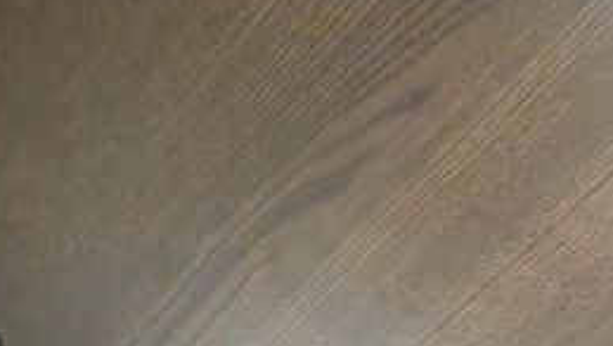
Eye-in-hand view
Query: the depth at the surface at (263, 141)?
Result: The surface at (263, 141) sits about 12.1 in away.
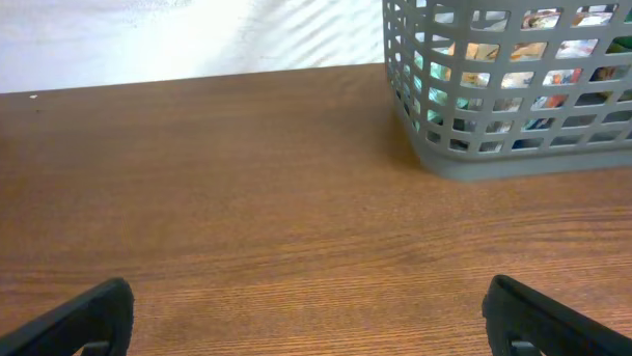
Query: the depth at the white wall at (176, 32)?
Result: The white wall at (176, 32) sits about 21.7 in away.
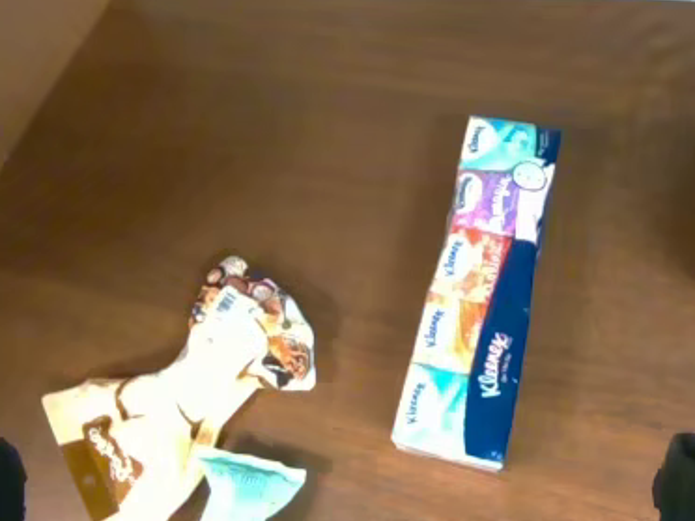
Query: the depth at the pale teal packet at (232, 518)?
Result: The pale teal packet at (232, 518) sits about 16.7 in away.
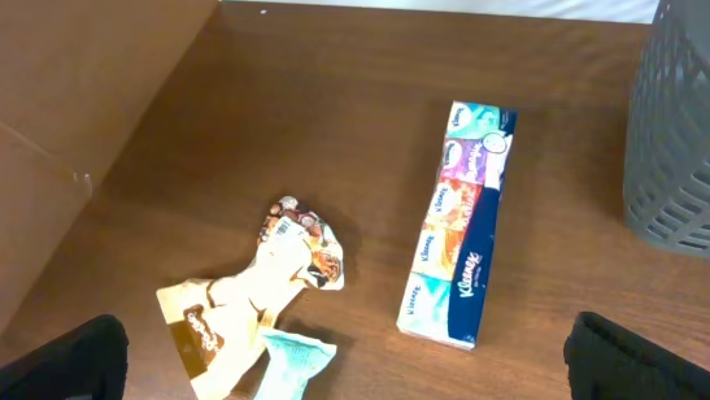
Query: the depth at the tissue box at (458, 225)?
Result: The tissue box at (458, 225) sits about 16.8 in away.
